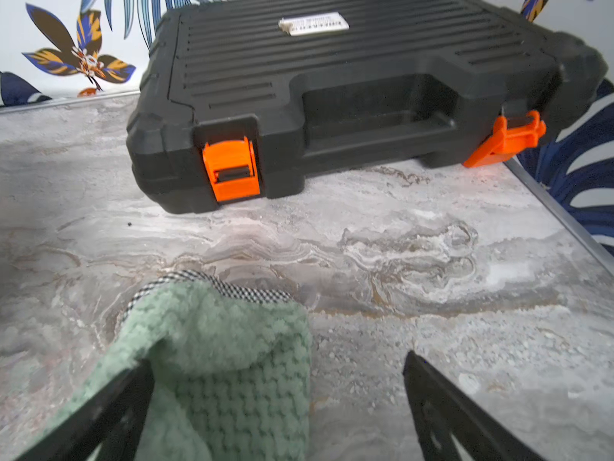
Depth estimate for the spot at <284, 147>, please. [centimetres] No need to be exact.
18cm
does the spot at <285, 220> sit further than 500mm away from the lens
no
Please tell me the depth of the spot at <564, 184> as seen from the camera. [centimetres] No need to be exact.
29cm
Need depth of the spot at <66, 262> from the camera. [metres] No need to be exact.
0.19m
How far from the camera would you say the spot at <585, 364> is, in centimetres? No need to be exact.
17cm
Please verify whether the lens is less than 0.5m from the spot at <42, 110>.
yes
